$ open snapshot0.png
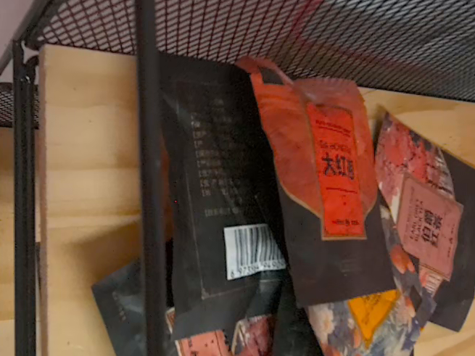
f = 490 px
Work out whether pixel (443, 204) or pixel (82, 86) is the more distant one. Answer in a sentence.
It would be pixel (443, 204).

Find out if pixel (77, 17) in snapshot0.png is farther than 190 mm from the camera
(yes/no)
No

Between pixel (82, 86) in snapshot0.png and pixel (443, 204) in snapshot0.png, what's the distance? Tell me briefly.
About 194 mm.

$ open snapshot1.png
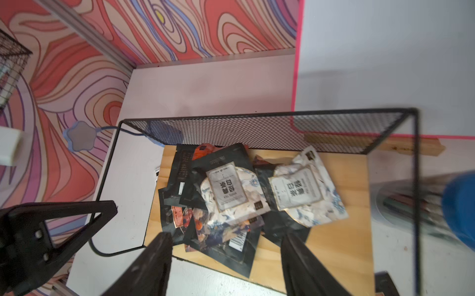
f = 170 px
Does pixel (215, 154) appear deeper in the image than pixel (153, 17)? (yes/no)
No

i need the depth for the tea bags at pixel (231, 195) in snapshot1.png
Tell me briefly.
200 mm or so.

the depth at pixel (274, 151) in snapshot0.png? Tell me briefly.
180 mm.

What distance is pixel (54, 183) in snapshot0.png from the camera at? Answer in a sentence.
I'd say 154 mm.

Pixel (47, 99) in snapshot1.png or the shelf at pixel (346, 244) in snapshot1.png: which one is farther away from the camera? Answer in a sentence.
Pixel (47, 99) in snapshot1.png is more distant.

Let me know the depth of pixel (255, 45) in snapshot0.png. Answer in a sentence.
The depth is 178 mm.

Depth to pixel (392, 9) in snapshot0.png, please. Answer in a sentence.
It's 160 mm away.

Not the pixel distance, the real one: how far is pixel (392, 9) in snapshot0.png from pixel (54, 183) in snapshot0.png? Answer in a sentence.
I get 118 mm.

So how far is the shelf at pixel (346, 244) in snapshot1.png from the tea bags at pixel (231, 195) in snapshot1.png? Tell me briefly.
Estimated: 132 mm.

